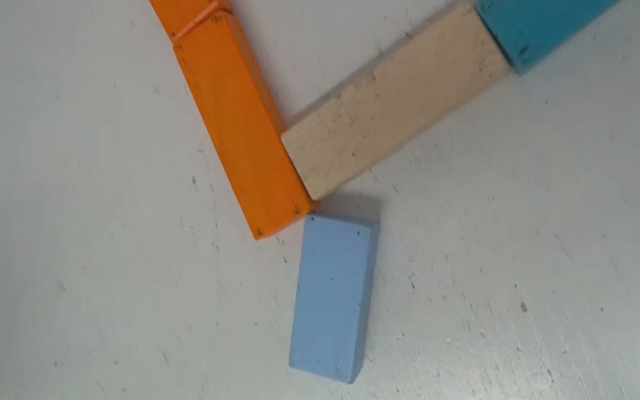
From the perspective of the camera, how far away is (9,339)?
0.261 m

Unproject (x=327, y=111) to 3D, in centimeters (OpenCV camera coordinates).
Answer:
(0.3, -3.3, 18.9)

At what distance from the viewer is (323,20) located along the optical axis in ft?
0.653

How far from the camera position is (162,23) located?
0.677ft

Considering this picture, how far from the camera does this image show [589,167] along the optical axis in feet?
0.578

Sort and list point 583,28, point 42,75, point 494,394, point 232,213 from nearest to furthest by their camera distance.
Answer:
point 583,28 → point 494,394 → point 232,213 → point 42,75

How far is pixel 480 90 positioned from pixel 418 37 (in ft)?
0.095

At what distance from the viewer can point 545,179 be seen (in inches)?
7.10

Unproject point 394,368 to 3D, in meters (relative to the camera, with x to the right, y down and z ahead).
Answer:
(0.030, 0.061, 0.200)

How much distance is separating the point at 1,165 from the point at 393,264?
0.682 feet

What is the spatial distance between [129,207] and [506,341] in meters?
0.171

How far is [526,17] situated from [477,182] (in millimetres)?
57

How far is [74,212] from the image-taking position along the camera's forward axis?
0.795ft

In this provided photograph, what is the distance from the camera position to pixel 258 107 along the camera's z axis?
0.198 metres

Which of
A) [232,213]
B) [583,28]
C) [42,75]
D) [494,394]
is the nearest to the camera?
[583,28]

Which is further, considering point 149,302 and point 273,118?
point 149,302

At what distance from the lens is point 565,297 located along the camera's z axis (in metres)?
0.181

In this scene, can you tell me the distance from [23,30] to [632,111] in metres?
0.276

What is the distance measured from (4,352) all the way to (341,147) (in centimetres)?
21.1

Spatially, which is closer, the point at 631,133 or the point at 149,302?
the point at 631,133

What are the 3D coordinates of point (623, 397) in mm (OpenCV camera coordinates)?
(105, 63, 177)

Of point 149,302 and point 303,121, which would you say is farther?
point 149,302

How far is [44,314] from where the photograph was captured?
0.253 metres
